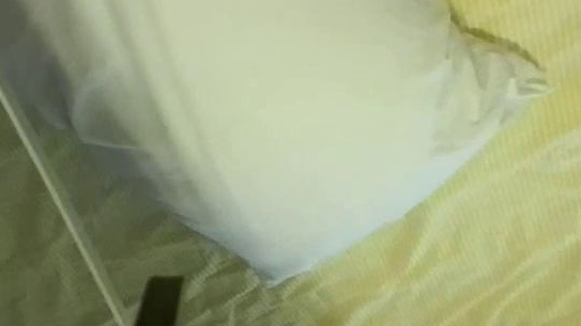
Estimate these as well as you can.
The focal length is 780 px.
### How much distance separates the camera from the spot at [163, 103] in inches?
28.3

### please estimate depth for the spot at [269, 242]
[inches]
35.0

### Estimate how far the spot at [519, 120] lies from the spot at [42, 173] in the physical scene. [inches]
23.8

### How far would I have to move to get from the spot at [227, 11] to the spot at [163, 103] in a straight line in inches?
4.1

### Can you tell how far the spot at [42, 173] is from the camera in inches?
40.1

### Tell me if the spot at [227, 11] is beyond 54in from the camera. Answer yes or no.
no

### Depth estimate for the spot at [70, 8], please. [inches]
25.8

